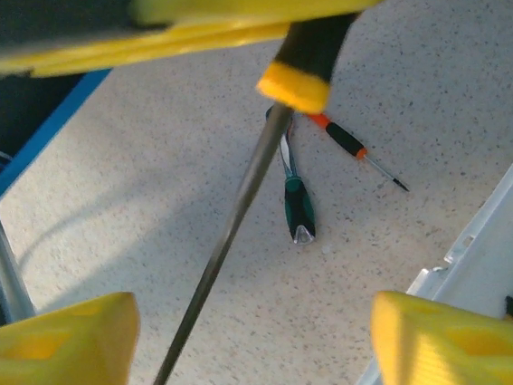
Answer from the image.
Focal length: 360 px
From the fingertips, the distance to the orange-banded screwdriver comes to 25.9 centimeters.
